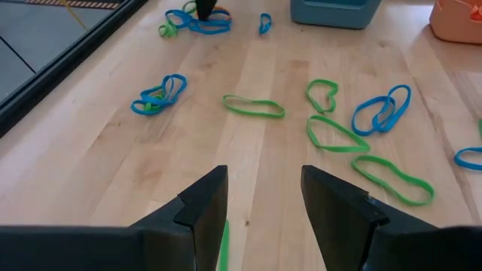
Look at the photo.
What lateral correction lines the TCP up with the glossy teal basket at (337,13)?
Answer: Estimate: 5.7 in right.
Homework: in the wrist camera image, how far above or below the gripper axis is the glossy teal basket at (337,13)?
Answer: Nudge it 4.4 in up.
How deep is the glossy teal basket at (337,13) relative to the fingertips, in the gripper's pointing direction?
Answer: 13.9 in along the approach axis.
